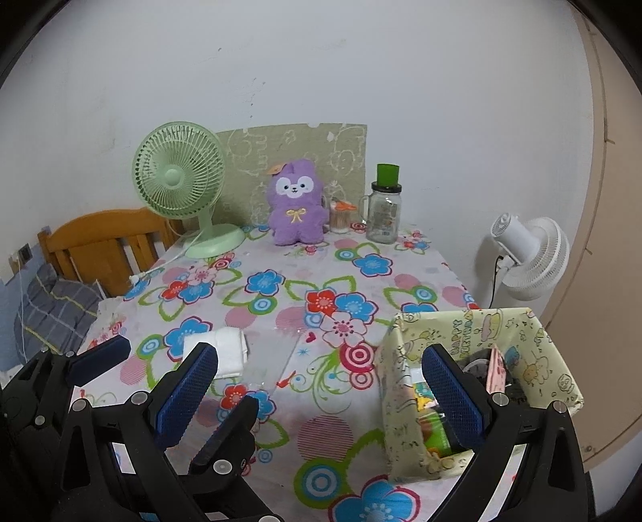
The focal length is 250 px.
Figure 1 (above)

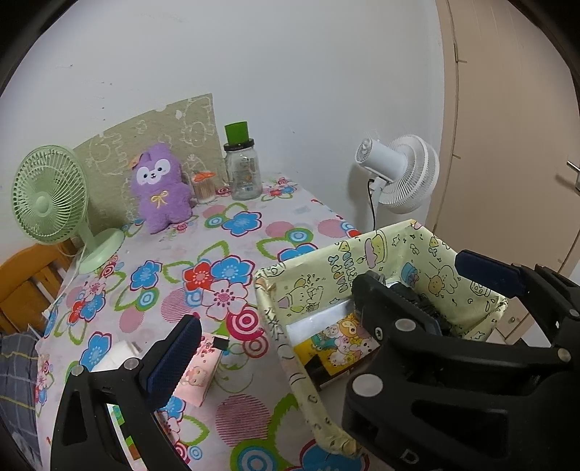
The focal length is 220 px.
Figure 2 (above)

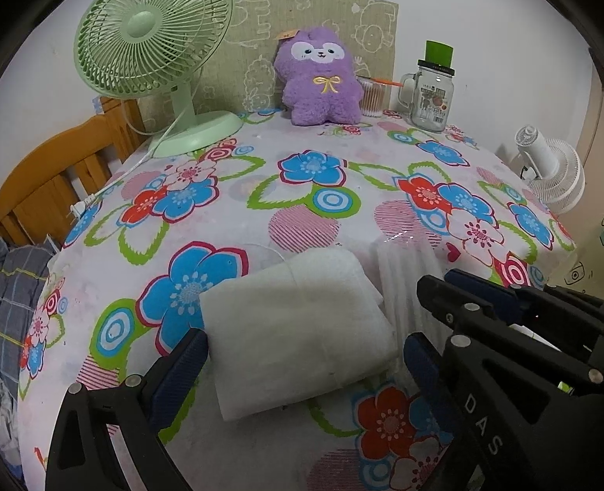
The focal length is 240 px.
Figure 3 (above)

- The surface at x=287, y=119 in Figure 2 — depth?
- 58.9 centimetres
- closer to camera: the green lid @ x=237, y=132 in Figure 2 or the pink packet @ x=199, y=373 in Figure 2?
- The pink packet
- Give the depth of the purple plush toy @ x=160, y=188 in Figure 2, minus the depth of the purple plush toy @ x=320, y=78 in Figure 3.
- 11.6 centimetres
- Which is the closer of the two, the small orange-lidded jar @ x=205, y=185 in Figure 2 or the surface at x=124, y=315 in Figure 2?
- The surface at x=124, y=315 in Figure 2
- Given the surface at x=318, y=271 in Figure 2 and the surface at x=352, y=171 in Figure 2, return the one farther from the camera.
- The surface at x=352, y=171 in Figure 2
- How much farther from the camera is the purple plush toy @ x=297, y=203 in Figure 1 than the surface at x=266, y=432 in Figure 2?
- 39.7 centimetres
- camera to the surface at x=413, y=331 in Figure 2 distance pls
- 6.2 centimetres
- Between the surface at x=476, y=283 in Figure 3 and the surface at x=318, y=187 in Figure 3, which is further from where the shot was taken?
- The surface at x=318, y=187 in Figure 3
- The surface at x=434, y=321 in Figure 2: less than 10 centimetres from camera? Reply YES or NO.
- YES
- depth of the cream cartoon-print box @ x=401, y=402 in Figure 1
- 16.9 centimetres
